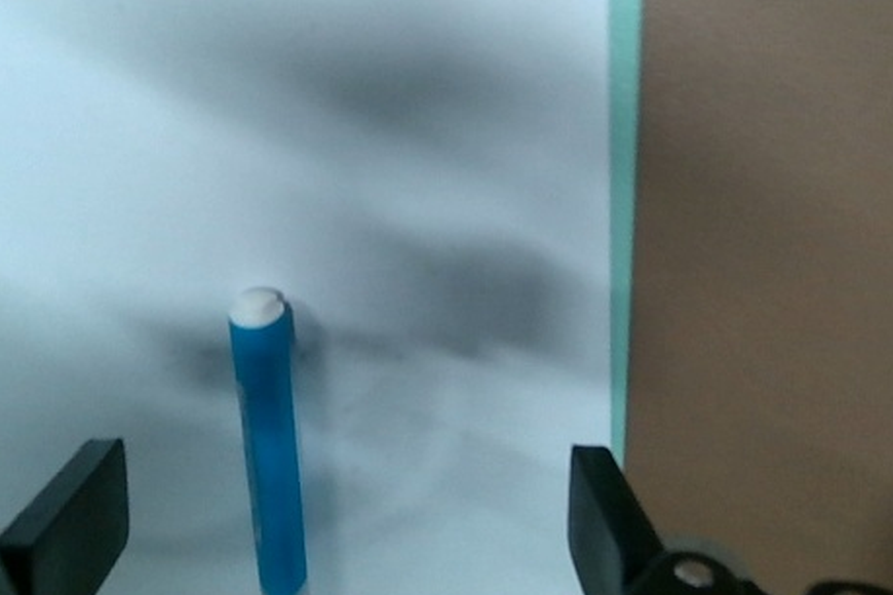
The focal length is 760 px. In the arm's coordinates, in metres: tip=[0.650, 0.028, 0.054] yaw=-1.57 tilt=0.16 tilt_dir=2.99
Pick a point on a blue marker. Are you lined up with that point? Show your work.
Blue marker: pixel (264, 332)
Where the gripper would land: (369, 341)
Offset right in the picture ≈ -0.028 m
Offset up in the picture ≈ 0.009 m
Picture right, in the arm's axes = (cos(yaw), sin(yaw)) = (cos(-1.57), sin(-1.57)) = (0.001, -1.000)
Picture up, in the arm's axes = (-sin(yaw), cos(yaw)) = (1.000, 0.001)
Move = offset right · picture right + offset up · picture up = -0.028 · (0.001, -1.000) + 0.009 · (1.000, 0.001) = (0.009, 0.028) m
Goal = tip + move = (0.650, 0.028) + (0.009, 0.028) = (0.659, 0.056) m
Length of the move = √(0.009² + 0.028²) = 0.029 m
Lined up (within 0.02 m)? 0.029 ≥ 0.02, so no
